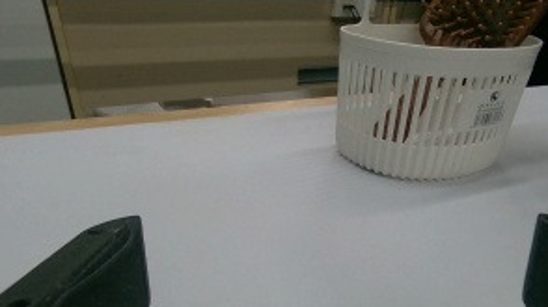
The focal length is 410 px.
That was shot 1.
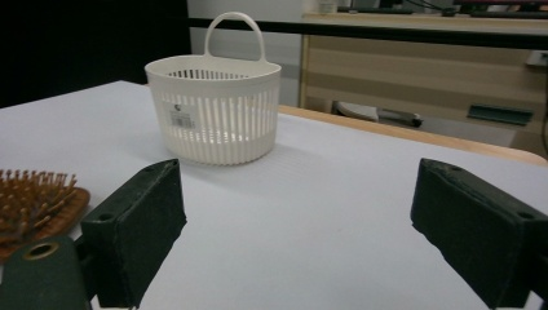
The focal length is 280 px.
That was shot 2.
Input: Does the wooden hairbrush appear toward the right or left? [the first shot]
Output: Right
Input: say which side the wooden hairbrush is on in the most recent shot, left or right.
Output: Left
